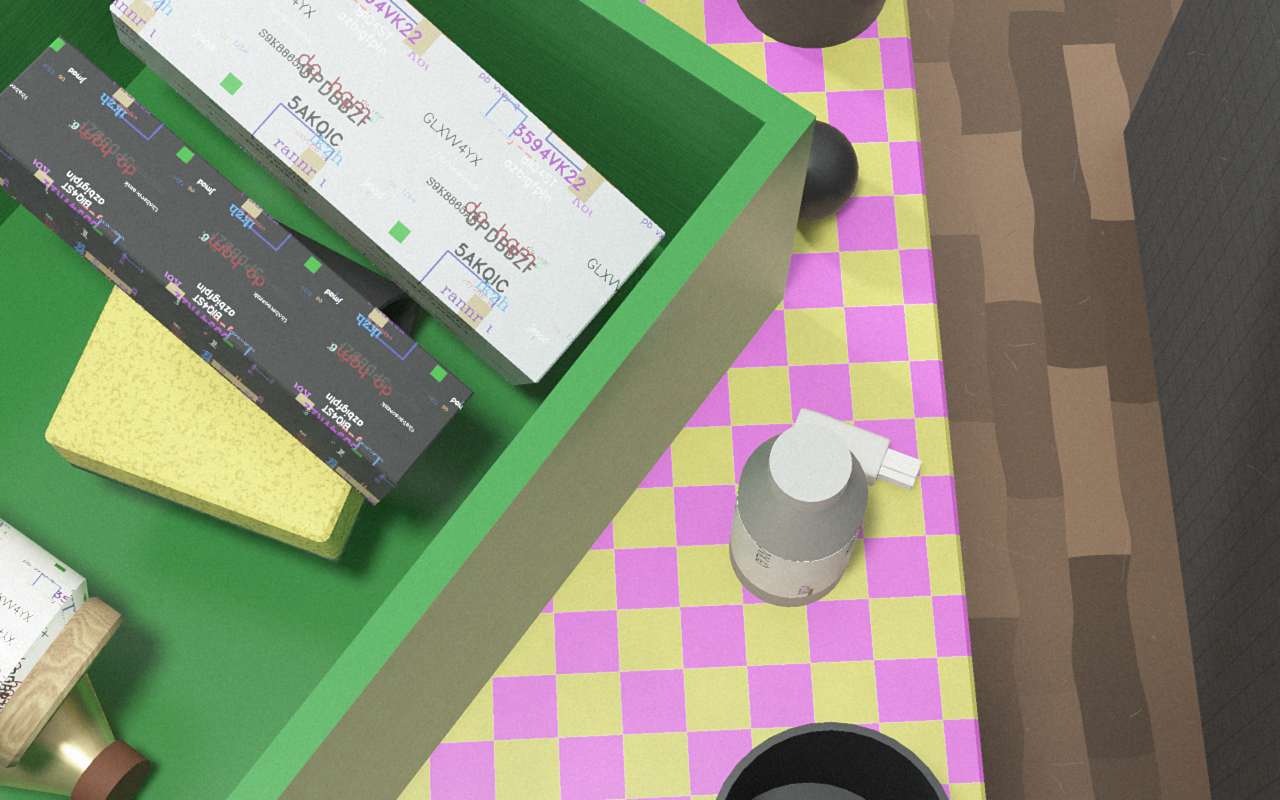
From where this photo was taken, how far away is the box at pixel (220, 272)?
0.815 m.
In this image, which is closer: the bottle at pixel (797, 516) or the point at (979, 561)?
The bottle at pixel (797, 516).
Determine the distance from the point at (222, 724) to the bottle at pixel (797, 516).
0.247 m.
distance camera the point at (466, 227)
0.859 m.
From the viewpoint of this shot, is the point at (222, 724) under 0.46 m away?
No.
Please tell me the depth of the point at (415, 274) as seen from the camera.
0.856 m.
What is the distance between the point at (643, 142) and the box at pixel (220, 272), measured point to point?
0.189 m.
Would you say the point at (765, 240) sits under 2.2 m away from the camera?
Yes.
